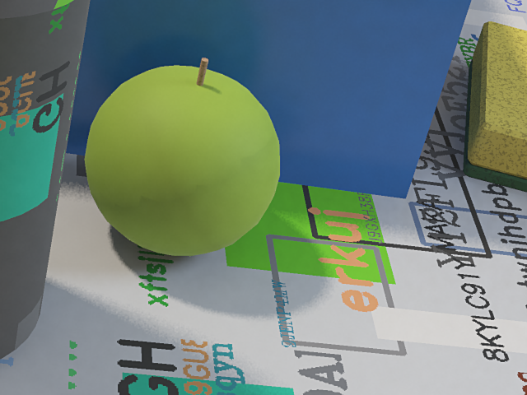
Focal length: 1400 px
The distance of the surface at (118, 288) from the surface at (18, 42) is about 145mm.
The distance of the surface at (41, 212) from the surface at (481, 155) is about 244mm.
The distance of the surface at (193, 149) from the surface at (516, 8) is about 346mm.
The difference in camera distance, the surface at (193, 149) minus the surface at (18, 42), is 105mm.
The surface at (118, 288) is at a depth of 501mm.
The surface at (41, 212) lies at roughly 428mm from the camera.
